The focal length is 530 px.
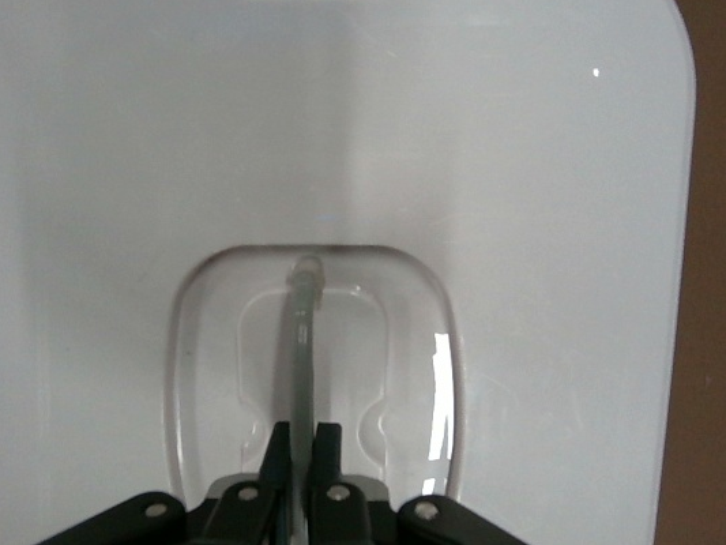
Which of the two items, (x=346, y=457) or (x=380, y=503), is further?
(x=346, y=457)

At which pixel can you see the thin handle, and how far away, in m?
(303, 349), 0.168 m

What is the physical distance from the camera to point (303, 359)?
16.7cm

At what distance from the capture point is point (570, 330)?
0.186m

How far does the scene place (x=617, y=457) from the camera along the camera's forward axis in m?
0.198

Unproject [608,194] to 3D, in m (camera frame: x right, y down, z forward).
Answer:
(0.082, -0.026, 0.180)

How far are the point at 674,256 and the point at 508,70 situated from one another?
0.087m

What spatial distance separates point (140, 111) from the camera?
16.6 cm

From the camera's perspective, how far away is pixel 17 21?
0.519ft

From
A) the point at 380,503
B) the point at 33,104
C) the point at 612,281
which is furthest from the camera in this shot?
the point at 612,281

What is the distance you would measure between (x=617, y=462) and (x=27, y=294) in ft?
0.717

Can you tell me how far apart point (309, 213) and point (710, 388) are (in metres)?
0.322

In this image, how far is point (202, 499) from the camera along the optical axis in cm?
18.1

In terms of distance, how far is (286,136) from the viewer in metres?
0.168

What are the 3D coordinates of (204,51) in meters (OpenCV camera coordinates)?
(-0.050, -0.070, 0.163)

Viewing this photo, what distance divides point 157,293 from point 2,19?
9.7 cm

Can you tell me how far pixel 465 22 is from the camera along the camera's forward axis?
6.52 inches
